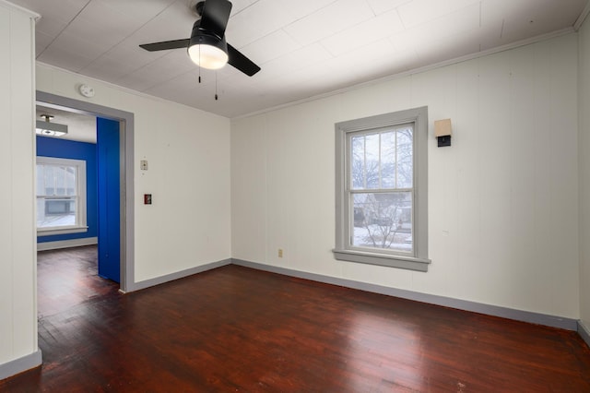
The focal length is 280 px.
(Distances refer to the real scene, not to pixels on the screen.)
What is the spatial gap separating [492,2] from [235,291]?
156 inches

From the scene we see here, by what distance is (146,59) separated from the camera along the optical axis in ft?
9.75

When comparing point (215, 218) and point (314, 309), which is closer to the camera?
point (314, 309)

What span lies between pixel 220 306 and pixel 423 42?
352cm

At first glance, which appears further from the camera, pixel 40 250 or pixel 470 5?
pixel 40 250

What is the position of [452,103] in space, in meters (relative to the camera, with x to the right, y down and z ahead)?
(1.74, -1.03, 3.10)

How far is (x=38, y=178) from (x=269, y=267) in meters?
6.46

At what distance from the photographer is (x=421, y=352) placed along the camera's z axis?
224cm

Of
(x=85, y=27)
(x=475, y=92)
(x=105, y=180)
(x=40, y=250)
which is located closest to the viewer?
(x=85, y=27)

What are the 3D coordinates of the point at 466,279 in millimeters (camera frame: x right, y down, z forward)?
(1853, 894, 3021)

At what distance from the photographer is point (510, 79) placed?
279cm

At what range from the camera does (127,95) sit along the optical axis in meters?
3.77

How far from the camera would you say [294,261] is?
4383 mm

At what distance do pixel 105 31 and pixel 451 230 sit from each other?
3.95m

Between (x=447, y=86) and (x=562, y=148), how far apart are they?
1.22m

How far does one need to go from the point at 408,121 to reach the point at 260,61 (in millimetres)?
1882

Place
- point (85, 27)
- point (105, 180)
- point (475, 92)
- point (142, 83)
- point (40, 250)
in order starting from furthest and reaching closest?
point (40, 250)
point (105, 180)
point (142, 83)
point (475, 92)
point (85, 27)

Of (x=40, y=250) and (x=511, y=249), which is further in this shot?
(x=40, y=250)

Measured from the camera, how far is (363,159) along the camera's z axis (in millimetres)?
3820

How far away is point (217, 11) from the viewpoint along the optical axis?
1892mm

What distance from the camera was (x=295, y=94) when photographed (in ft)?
13.3

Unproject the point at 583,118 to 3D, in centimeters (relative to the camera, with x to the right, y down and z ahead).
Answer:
(248, -67, 240)

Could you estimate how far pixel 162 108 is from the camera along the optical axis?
418 centimetres
